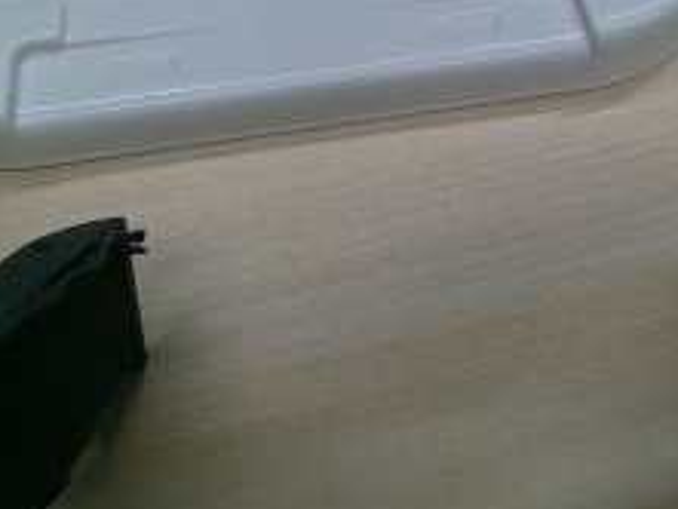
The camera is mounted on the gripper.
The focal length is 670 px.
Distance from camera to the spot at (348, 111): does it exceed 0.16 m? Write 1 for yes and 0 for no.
0

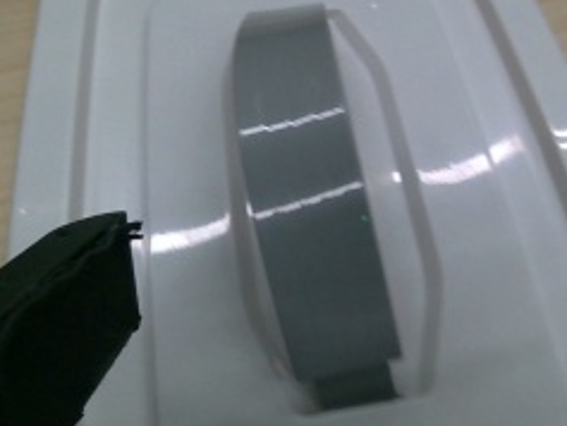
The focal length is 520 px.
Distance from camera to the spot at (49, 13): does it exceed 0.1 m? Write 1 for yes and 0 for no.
1

